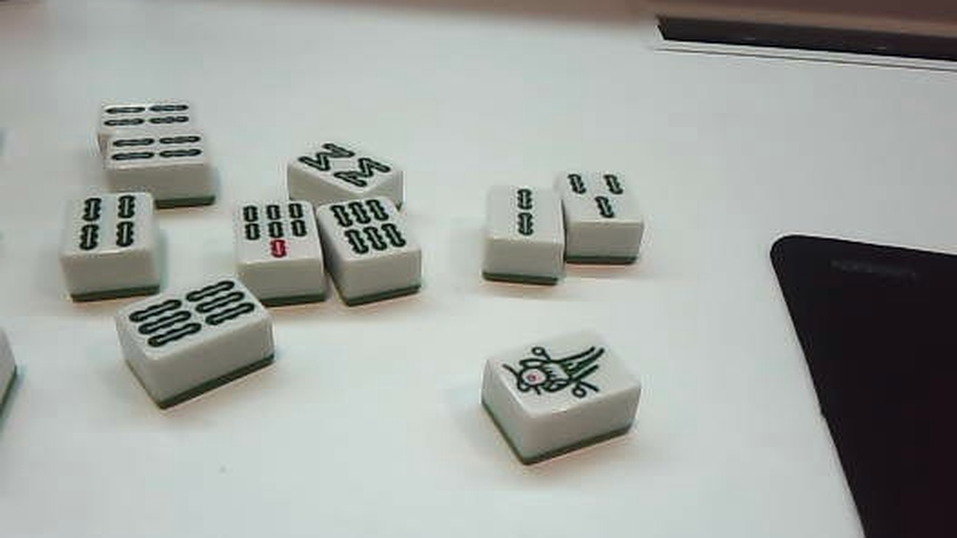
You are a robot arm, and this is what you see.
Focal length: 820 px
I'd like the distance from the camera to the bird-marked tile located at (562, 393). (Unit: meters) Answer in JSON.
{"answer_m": 0.264}

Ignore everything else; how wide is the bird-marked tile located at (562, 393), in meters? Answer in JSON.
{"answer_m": 0.048}

